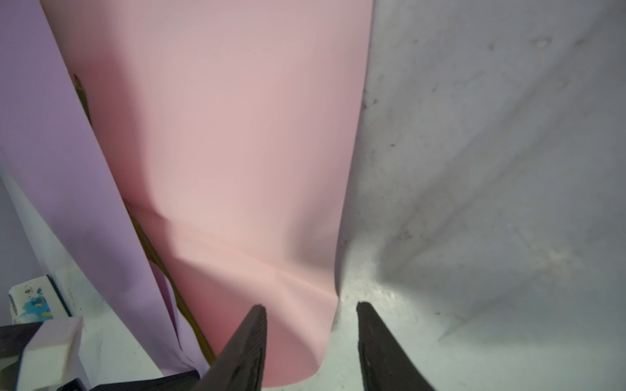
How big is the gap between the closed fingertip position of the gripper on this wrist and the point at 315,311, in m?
0.038

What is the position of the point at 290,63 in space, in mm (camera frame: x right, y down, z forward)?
(-8, -52, 97)

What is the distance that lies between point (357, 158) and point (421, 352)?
0.090 meters

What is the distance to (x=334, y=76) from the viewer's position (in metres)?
0.091

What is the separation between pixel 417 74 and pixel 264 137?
0.071 meters

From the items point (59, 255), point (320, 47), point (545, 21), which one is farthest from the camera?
point (59, 255)

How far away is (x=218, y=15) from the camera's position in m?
0.108

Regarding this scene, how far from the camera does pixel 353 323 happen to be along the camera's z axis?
0.385ft

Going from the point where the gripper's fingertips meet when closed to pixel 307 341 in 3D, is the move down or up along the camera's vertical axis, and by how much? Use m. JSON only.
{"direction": "down", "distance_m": 0.038}

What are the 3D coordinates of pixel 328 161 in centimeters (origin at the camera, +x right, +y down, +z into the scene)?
(0.9, -1.2, 10.2)

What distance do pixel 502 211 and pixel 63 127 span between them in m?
0.242

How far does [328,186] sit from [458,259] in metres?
0.060

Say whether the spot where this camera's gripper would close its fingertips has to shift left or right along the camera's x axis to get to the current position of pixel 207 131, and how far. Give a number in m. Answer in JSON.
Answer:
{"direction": "left", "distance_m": 0.058}

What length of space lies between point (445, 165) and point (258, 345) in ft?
0.308

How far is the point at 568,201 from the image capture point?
69 mm

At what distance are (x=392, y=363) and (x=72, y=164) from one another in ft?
0.701

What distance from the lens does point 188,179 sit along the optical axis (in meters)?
0.141

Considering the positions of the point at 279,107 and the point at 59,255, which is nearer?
the point at 279,107

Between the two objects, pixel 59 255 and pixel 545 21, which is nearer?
pixel 545 21

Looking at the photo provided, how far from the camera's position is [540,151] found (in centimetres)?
6.9

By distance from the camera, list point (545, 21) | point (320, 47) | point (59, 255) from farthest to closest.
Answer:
point (59, 255) → point (320, 47) → point (545, 21)

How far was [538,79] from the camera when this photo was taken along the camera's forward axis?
0.066 meters

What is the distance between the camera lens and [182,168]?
0.141 m

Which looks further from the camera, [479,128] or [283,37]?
[283,37]

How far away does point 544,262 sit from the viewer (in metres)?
0.074

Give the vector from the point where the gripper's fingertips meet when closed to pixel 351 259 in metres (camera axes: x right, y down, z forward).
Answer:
(0.022, -0.018, 0.016)

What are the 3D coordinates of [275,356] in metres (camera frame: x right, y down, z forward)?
(-0.024, 0.110, 0.154)
